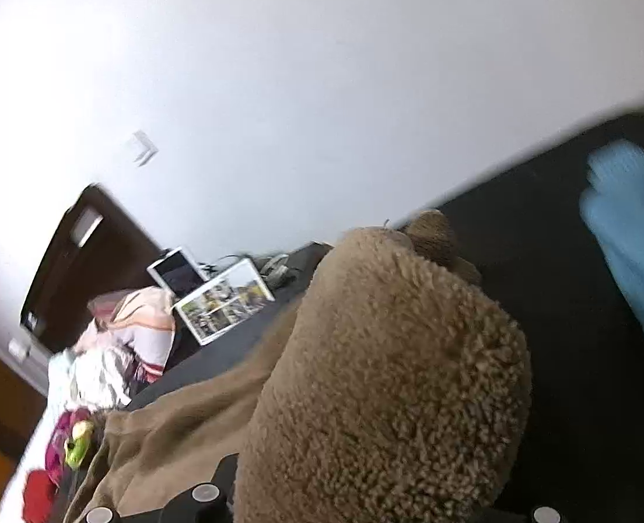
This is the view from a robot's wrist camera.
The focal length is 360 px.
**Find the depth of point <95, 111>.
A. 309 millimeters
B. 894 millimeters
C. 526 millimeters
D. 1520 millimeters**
B.

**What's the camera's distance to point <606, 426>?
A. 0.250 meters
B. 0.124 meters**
B.

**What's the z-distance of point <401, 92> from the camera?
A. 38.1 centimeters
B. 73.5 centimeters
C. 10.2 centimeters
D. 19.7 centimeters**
B.

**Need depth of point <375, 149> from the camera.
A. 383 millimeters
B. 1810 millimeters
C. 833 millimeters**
C.

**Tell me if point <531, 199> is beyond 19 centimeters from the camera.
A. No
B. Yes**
B.

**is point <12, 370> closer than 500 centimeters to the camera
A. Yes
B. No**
A.

